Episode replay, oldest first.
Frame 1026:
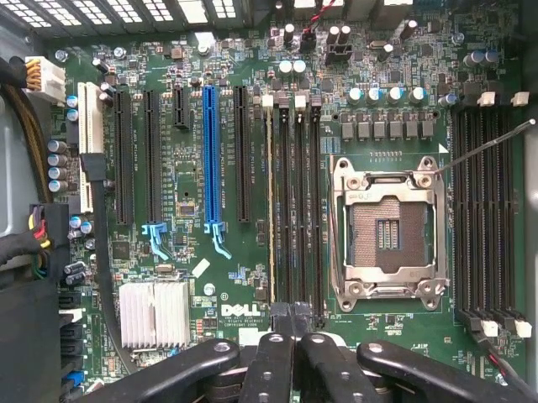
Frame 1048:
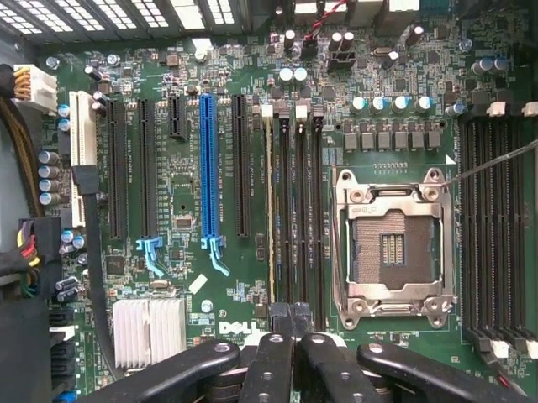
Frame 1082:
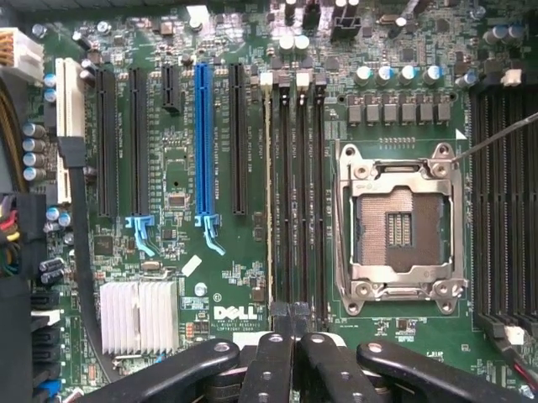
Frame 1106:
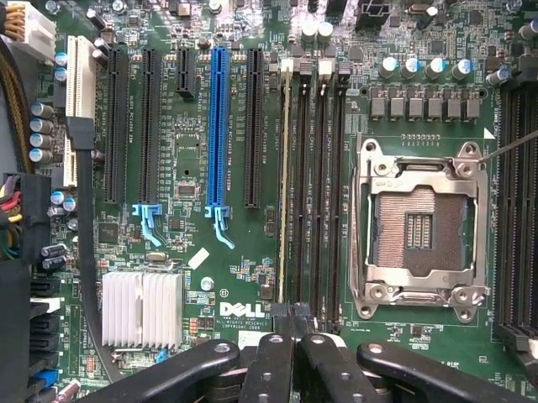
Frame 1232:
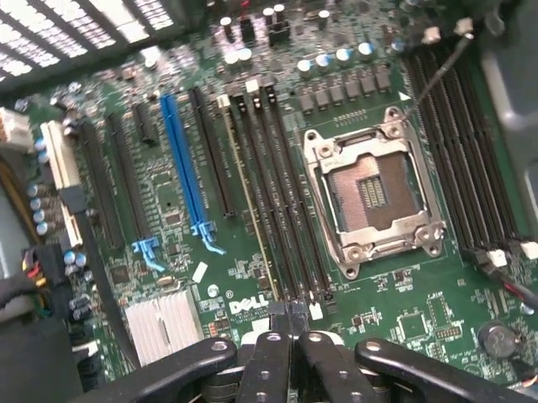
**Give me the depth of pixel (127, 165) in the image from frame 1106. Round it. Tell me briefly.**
It's about 20 centimetres away.

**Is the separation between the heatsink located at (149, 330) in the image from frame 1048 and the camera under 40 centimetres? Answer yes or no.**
yes

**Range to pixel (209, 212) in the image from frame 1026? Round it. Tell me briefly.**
Maybe 22 centimetres.

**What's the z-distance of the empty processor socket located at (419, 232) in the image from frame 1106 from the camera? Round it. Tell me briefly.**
Approximately 19 centimetres.

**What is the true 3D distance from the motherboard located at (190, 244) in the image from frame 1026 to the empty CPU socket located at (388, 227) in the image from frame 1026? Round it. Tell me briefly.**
Straight line: 13 centimetres.

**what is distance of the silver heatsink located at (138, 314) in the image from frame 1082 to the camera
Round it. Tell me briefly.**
20 centimetres or so.

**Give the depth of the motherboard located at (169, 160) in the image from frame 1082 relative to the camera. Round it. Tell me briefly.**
Around 21 centimetres.

